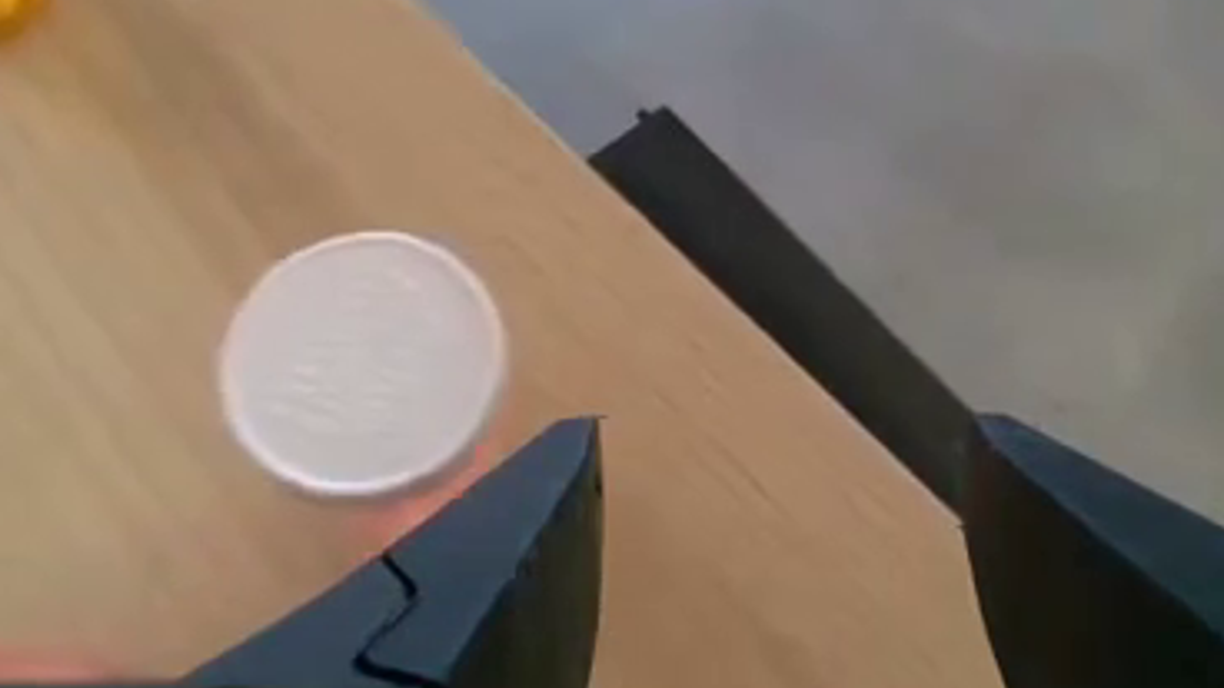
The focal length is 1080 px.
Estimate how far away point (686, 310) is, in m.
0.17
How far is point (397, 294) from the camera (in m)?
0.10
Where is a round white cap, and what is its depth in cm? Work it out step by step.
Position in the image: (360, 360)
Endpoints: (221, 363), (503, 363)
Size in the image = 503 − 221 = 282 px
Physical size ≈ 2.6 cm
Depth = focal length × physical size ÷ size in the image = 1080 × 2.6 ÷ 282 = 10.0 cm
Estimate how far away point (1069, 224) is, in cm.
132.6
